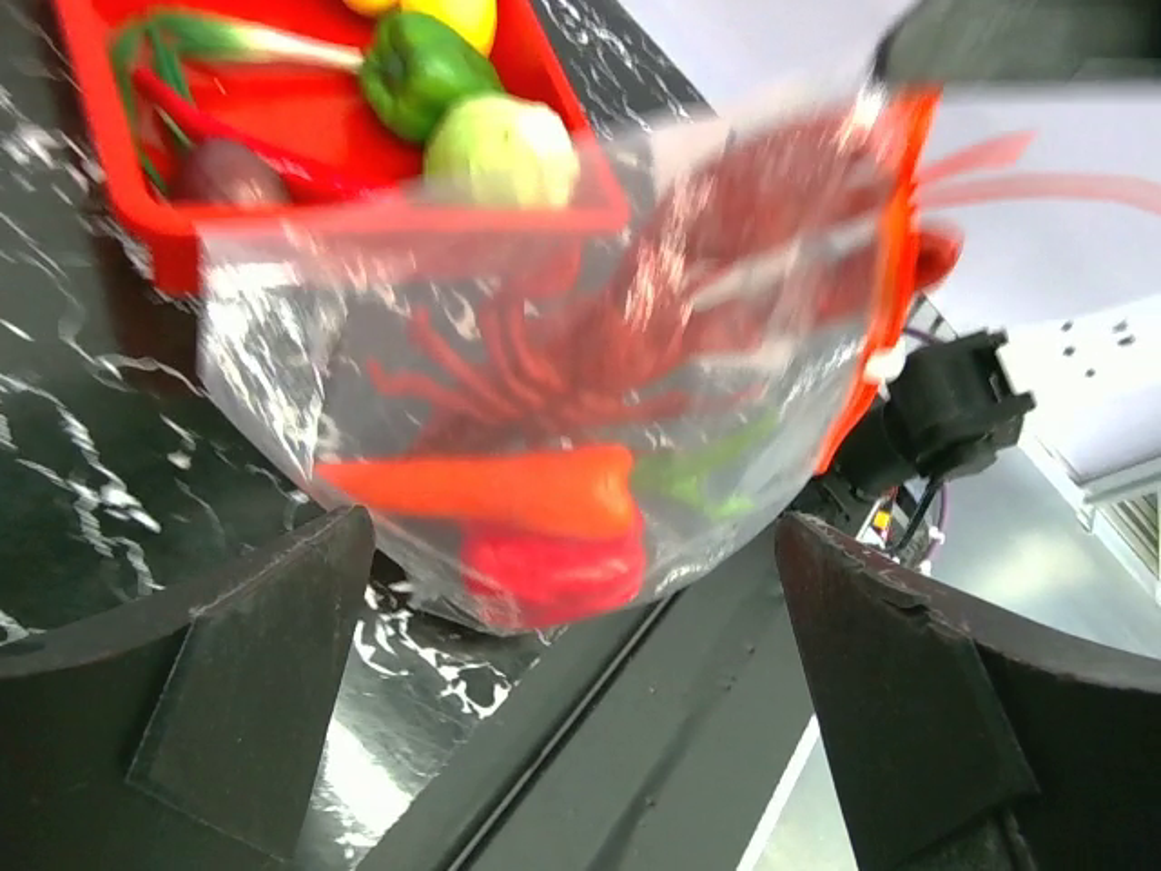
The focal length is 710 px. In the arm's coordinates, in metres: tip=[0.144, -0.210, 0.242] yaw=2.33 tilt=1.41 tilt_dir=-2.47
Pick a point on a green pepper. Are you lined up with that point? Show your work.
Green pepper: at (421, 68)
Where the gripper would land if lowered vertically: (338, 701)
Gap right in the image ~ -0.030 m (as if seen from straight overhead; perspective puts the point's pixel right of the landing spot)
Gap up in the image ~ 0.362 m
Image right, in the arm's axes = (cos(yaw), sin(yaw)) = (cos(2.33), sin(2.33)) = (-0.688, 0.725)
Image up, in the arm's axes = (-sin(yaw), cos(yaw)) = (-0.725, -0.688)
Move = gap right * image right + gap up * image up = -0.030 * (-0.688, 0.725) + 0.362 * (-0.725, -0.688) = (-0.242, -0.271) m
Target = tip + move = (0.144, -0.210) + (-0.242, -0.271) = (-0.098, -0.481) m
Distance to move = sqrt((-0.242)**2 + (-0.271)**2) = 0.363 m
Lined up (within 0.02 m)? 0.363 >= 0.02, so no
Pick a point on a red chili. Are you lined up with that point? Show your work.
Red chili: at (316, 182)
Where the gripper would land if lowered vertically: (338, 701)
Gap right in the image ~ -0.070 m
Gap up in the image ~ 0.269 m
Image right, in the arm's axes = (cos(yaw), sin(yaw)) = (cos(2.33), sin(2.33)) = (-0.688, 0.725)
Image up, in the arm's axes = (-sin(yaw), cos(yaw)) = (-0.725, -0.688)
Move = gap right * image right + gap up * image up = -0.070 * (-0.688, 0.725) + 0.269 * (-0.725, -0.688) = (-0.147, -0.236) m
Target = tip + move = (0.144, -0.210) + (-0.147, -0.236) = (-0.003, -0.446) m
Distance to move = sqrt((-0.147)**2 + (-0.236)**2) = 0.278 m
Lined up (within 0.02 m)? 0.278 >= 0.02, so no
